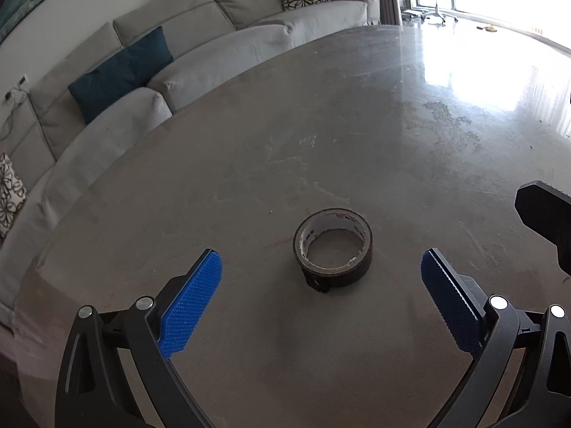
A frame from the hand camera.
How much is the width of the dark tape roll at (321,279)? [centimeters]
Maybe 4.5 cm.
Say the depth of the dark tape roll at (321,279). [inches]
I'd estimate 5.1 in.
